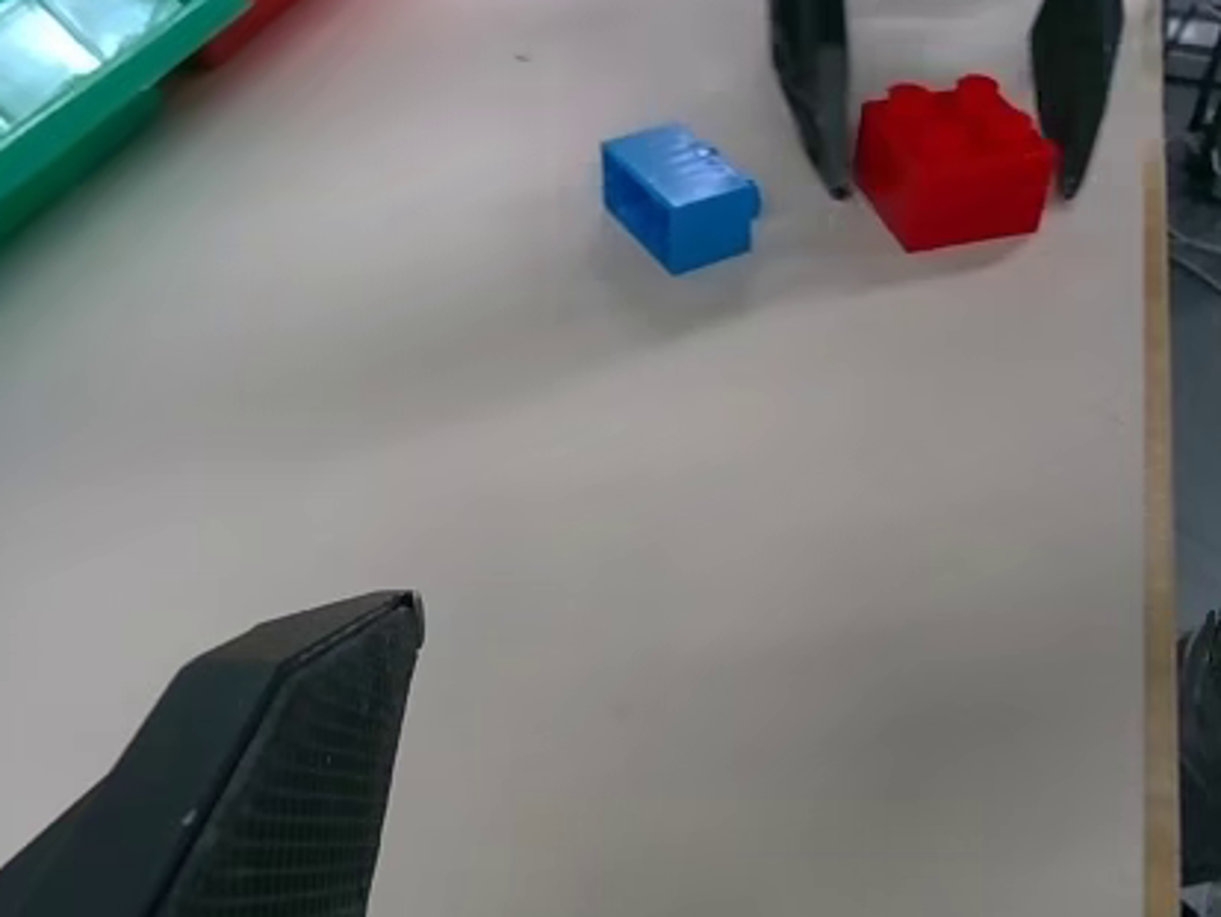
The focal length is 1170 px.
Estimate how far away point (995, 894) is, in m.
0.150
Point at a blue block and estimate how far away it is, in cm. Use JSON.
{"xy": [679, 196], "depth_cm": 23.1}
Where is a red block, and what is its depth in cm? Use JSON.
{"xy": [954, 166], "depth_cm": 23.3}
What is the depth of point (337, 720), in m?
0.081
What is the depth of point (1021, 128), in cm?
23.9
